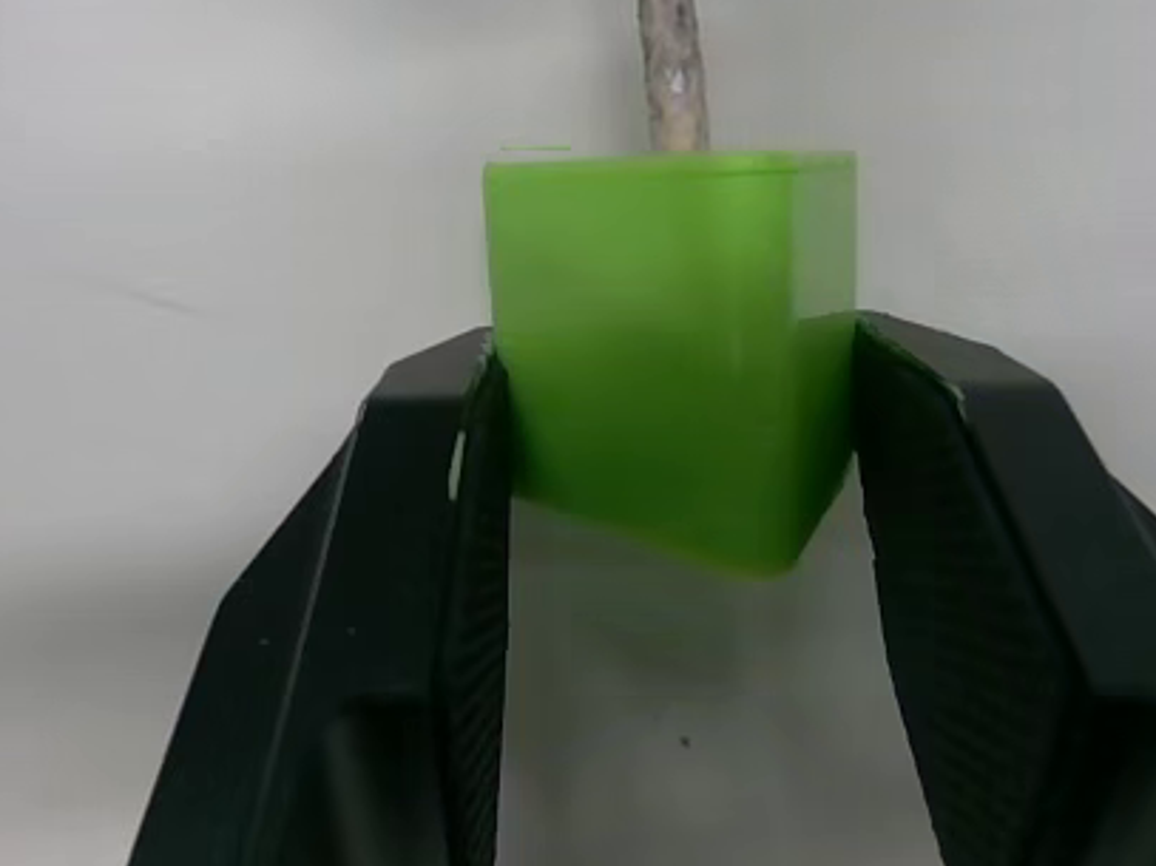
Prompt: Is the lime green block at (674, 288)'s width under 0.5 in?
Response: No.

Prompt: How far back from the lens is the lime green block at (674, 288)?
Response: Roughly 0.080 m.

